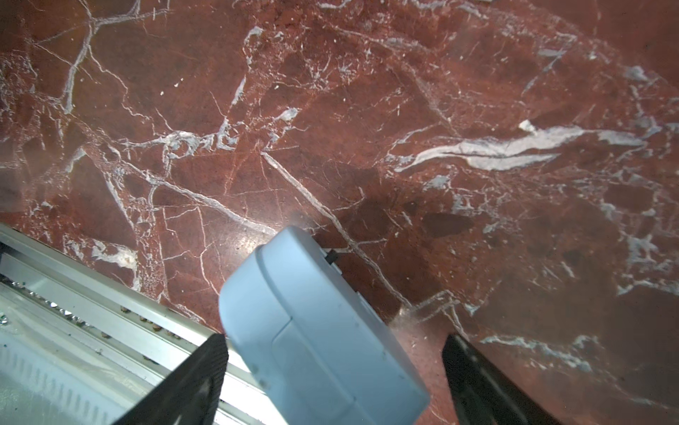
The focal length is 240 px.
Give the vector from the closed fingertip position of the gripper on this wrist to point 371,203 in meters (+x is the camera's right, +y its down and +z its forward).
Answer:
(0.025, -0.055, 0.066)

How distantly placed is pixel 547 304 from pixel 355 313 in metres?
0.134

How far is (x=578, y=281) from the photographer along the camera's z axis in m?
0.136

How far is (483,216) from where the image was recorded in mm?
146

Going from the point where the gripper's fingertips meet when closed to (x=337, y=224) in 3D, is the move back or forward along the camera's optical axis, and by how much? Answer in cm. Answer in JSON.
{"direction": "forward", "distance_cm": 7.2}

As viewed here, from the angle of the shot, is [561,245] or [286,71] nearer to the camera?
[561,245]

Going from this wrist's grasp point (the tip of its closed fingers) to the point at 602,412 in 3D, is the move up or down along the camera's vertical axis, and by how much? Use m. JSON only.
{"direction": "down", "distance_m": 0.057}

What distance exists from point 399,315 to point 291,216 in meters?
0.098

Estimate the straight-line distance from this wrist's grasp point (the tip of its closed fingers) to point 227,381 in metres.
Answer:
0.148

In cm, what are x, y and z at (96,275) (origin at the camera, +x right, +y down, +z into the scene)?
(-22.0, 5.7, 22.1)

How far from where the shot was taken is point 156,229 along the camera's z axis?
203 mm

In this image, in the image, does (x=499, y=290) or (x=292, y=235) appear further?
(x=499, y=290)

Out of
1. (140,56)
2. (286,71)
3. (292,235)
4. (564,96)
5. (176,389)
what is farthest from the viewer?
(140,56)

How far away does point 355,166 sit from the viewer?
0.536ft

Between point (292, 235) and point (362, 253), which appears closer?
point (292, 235)

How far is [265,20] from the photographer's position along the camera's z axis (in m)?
0.175

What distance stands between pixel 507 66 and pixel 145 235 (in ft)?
0.956

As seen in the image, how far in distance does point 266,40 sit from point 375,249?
0.529ft

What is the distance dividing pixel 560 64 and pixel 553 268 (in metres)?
0.109

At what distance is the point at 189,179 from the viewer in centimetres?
19.4

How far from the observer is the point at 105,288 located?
0.719 feet

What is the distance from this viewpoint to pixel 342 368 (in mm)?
77

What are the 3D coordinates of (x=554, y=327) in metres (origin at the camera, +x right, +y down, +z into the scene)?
(0.129, 0.064, 0.139)

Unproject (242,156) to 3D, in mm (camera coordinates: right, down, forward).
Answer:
(-70, -38, 183)

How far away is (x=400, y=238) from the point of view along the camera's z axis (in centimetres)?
15.8

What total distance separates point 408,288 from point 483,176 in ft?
0.264

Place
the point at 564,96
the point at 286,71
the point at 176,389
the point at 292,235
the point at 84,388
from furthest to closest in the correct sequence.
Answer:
1. the point at 84,388
2. the point at 286,71
3. the point at 564,96
4. the point at 292,235
5. the point at 176,389
